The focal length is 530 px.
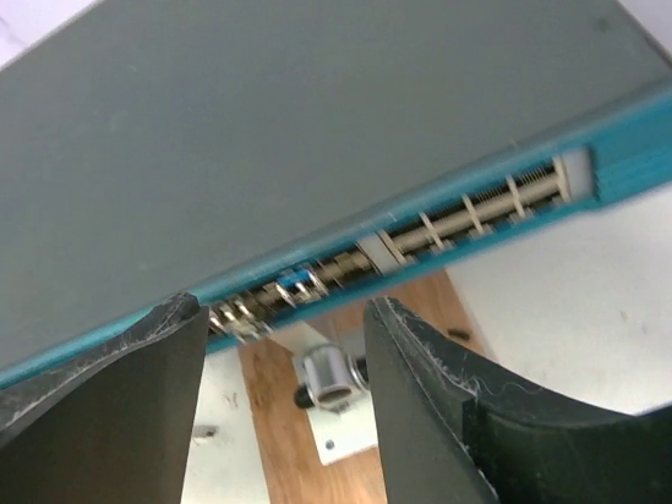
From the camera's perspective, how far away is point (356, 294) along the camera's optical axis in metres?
0.201

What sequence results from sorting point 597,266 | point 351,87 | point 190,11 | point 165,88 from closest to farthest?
point 351,87, point 165,88, point 190,11, point 597,266

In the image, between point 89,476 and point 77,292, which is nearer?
point 89,476

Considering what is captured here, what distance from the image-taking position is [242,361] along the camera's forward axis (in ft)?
1.755

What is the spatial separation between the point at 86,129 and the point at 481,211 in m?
0.219

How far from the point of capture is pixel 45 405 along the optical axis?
0.068 metres

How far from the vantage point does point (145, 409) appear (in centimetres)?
9.0

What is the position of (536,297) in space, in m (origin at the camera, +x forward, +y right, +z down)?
(0.457, 0.166, 0.038)

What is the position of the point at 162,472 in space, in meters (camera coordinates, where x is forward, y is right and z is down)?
(0.102, -0.034, 0.043)

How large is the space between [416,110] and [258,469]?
1.369 feet

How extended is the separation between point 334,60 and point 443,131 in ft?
0.220

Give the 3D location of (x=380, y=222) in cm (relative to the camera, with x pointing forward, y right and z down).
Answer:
(16.7, 1.3, -0.9)

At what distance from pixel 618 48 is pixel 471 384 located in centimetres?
12.5

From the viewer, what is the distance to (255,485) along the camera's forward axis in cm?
49.4

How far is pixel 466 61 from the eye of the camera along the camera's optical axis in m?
0.181

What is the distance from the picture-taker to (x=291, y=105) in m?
0.211

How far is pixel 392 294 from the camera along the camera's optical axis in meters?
0.496

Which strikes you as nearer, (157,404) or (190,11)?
(157,404)

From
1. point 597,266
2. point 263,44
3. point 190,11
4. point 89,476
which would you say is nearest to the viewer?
point 89,476

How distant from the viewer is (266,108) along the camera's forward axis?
219mm

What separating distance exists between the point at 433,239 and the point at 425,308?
0.302 m

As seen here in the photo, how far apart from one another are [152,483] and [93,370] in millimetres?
25

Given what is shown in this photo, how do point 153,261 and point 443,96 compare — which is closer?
point 443,96
